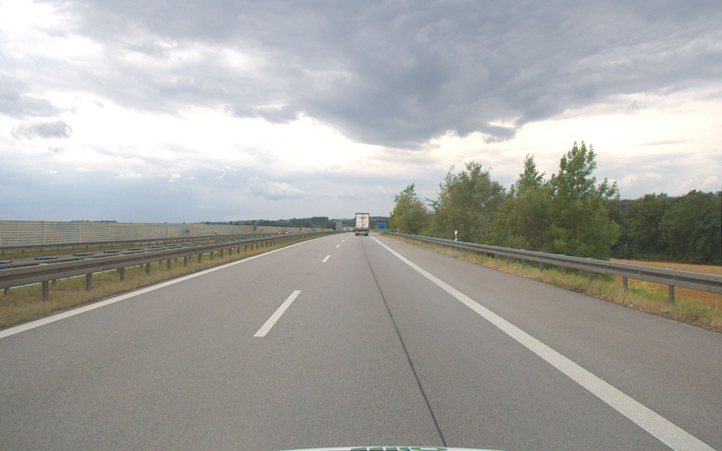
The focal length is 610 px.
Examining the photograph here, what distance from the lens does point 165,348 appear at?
7575 millimetres

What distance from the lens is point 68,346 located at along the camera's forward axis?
7607mm

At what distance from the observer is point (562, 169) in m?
33.6

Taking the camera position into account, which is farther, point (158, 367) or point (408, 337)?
point (408, 337)

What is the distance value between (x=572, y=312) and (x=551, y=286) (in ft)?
15.9

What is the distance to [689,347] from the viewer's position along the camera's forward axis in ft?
25.7

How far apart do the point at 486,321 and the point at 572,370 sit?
10.9 feet

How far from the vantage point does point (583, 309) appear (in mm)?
11367

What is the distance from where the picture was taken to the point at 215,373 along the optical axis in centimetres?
631

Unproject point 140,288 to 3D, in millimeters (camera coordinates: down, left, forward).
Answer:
(1505, 5314, 14278)

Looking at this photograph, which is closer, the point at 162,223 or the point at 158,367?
the point at 158,367

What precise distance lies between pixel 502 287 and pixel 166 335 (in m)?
9.32

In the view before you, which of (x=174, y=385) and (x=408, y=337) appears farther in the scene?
(x=408, y=337)

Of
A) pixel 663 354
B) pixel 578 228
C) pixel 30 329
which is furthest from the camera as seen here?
pixel 578 228

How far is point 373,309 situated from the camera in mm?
11132

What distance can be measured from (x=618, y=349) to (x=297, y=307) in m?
5.69

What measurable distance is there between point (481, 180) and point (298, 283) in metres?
31.6

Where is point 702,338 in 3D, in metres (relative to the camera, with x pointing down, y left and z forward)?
(1.55, -4.66, 8.43)

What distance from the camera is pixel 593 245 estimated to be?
33391mm

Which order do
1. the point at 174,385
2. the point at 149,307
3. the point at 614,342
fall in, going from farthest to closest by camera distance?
the point at 149,307 > the point at 614,342 > the point at 174,385

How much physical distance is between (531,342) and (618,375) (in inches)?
73.6

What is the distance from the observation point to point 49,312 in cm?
1023

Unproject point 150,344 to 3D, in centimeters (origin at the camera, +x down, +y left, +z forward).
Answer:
(149, 277, 779)
